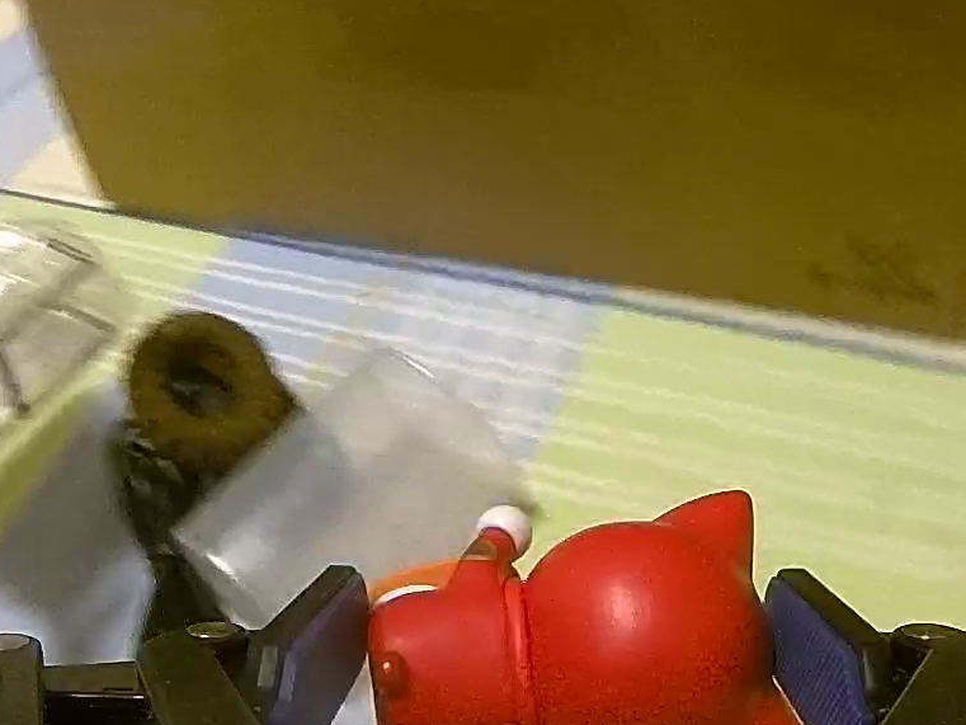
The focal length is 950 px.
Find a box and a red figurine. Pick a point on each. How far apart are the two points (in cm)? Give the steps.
Box: at (700, 22), depth: about 22.7 cm
Red figurine: at (622, 664), depth: about 11.9 cm
Difference across the image: about 12.7 cm
Depth difference = 22.7 - 11.9 = 10.8 cm
Distance = sqrt(difference across the image^2 + depth difference^2) = sqrt(12.7^2 + 10.8^2) = 16.7 cm
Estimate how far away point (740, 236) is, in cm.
27.5
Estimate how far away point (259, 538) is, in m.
0.212
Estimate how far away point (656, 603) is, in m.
0.122
